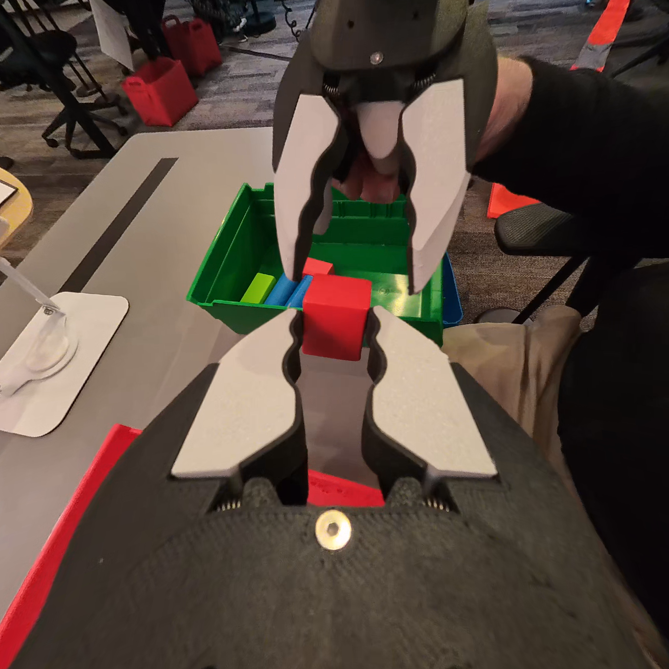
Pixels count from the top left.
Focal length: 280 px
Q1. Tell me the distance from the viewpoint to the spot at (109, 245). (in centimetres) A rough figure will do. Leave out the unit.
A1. 55

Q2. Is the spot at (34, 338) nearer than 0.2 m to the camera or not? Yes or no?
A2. No.

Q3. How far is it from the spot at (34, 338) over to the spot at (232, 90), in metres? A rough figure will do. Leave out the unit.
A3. 2.94

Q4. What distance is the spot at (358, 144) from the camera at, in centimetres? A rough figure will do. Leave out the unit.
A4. 17

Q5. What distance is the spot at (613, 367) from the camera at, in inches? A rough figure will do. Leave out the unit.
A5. 10

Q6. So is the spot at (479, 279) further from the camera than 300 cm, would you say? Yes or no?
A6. No.

